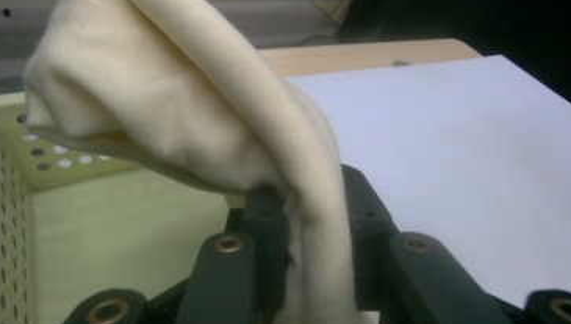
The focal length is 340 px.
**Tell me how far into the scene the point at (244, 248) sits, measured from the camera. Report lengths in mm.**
71 mm

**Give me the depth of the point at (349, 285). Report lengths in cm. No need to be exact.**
8 cm

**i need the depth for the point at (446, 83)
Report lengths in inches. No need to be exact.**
22 in

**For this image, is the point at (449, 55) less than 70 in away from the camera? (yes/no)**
yes

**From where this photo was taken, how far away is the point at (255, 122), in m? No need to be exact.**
0.08 m

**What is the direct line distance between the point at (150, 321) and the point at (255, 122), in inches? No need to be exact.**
2 in

